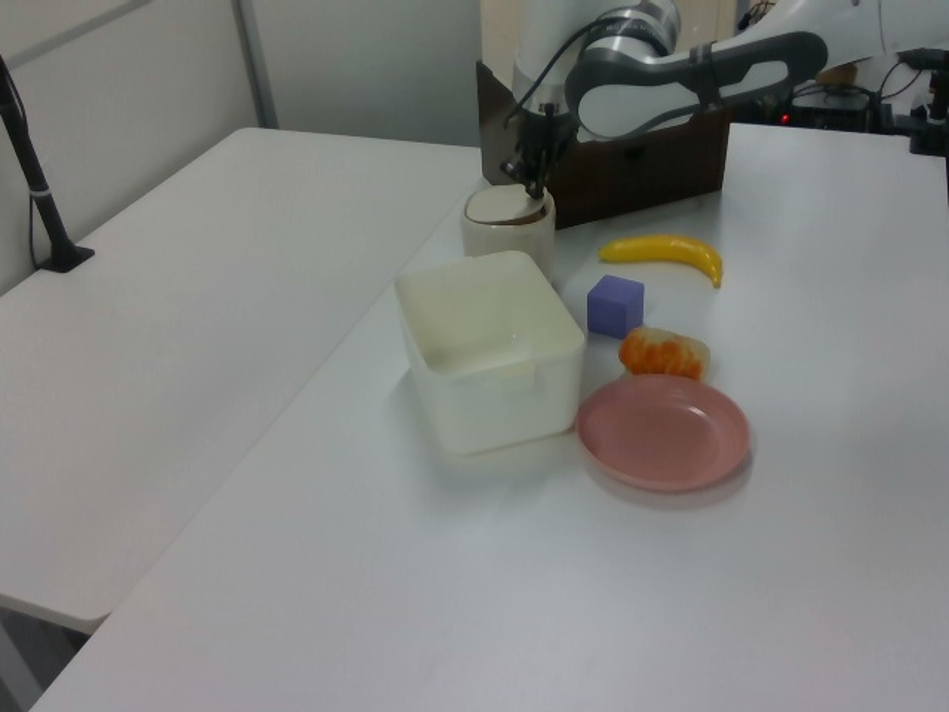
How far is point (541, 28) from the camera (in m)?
0.983
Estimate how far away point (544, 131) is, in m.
1.114
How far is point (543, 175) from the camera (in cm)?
123.3
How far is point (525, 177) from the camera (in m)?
1.186
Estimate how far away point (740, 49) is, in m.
0.876
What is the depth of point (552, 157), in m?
1.194
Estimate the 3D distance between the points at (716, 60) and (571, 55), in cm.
18.7
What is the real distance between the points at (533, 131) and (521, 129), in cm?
2.1
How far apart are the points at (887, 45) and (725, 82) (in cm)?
15.1
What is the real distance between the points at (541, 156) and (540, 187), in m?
0.079
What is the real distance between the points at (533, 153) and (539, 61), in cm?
15.5
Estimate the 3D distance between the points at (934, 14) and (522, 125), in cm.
47.0
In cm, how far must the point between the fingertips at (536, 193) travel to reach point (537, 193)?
1.7
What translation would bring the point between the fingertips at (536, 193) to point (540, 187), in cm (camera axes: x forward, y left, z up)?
-2.6, -0.4, 0.4
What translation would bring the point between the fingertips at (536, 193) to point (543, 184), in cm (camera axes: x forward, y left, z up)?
-2.4, -0.9, 0.8
